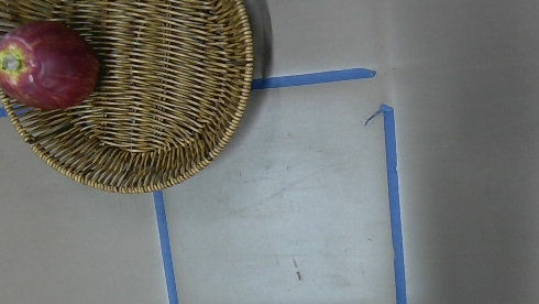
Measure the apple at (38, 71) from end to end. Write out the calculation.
Real size ≈ 7.8 cm
Opposite edges: (13, 97), (77, 33)
Apparent size = √((77 − 13)² + (97 − 33)²) = 91 px
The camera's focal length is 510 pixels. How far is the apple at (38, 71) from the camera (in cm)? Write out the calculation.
Depth = focal length × real size / apparent size = 510 × 7.8 / 91 = 43.7 cm
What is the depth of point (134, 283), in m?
0.544
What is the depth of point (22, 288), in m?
0.563
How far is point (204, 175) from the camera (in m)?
0.511
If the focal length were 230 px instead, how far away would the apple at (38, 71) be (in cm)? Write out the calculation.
Depth = focal length × real size / apparent size = 230 × 7.8 / 91 = 19.7 cm
